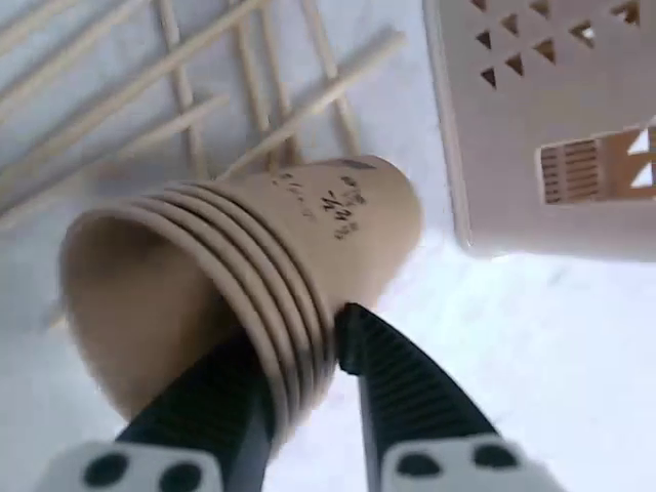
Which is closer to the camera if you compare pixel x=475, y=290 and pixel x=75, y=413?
pixel x=75, y=413
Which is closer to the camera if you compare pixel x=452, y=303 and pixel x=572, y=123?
pixel x=572, y=123
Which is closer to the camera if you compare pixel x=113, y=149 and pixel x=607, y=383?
pixel x=113, y=149
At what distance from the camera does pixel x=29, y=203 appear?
0.17 m
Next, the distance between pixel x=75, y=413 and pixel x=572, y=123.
0.22 m
